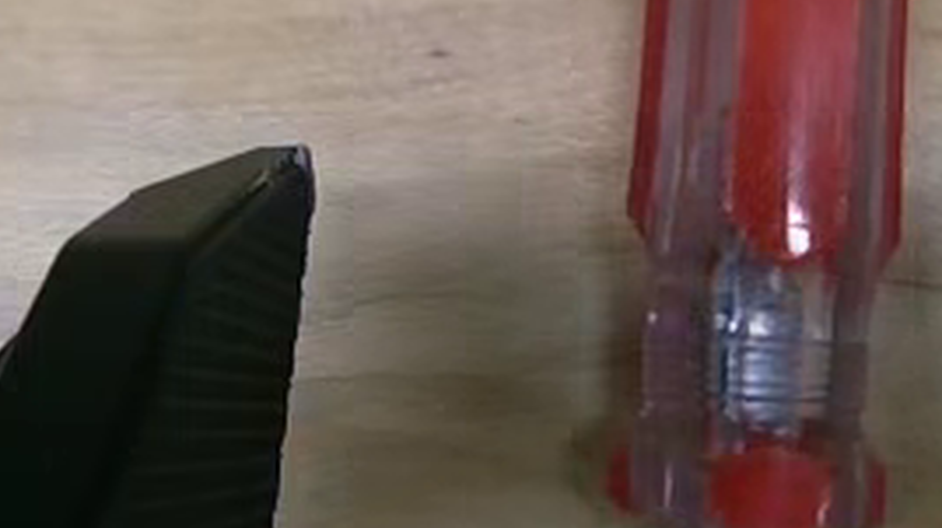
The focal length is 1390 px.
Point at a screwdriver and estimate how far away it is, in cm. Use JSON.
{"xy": [768, 145], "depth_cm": 11.4}
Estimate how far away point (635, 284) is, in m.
0.127
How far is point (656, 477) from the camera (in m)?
0.111
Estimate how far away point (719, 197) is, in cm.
11.5
